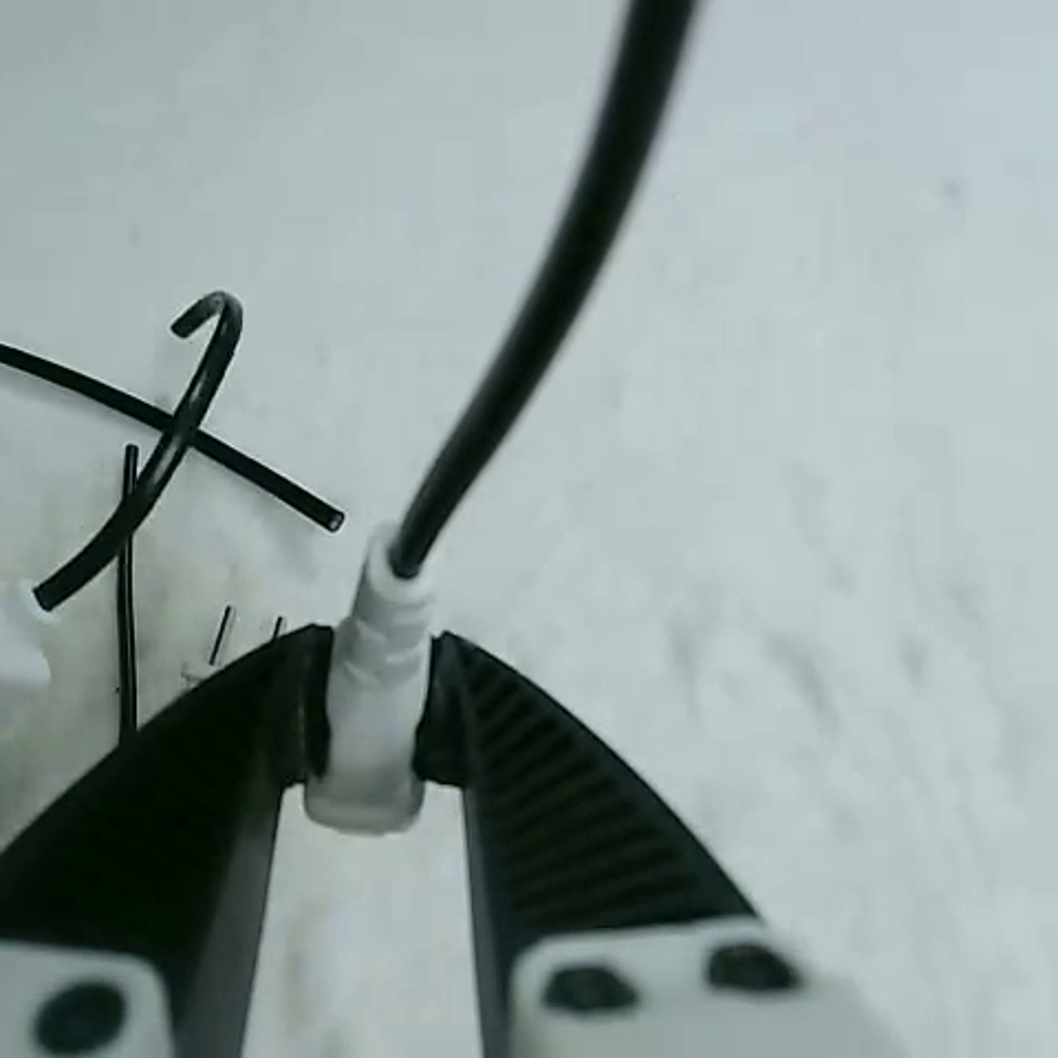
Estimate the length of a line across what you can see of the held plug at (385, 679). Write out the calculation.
True span ≈ 1.3 cm
Edges: (329, 670), (426, 687)
Span in pixels = √((426 − 329)² + (687 − 670)²) = 98 px
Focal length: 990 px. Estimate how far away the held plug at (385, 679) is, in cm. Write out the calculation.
Depth = focal length × true span / span in pixels = 990 × 1.3 / 98 = 13.1 cm
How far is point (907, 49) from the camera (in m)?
0.29
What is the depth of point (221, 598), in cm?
24.8
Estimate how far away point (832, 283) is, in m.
0.26
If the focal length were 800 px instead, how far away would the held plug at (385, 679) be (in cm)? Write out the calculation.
Depth = focal length × true span / span in pixels = 800 × 1.3 / 98 = 10.6 cm
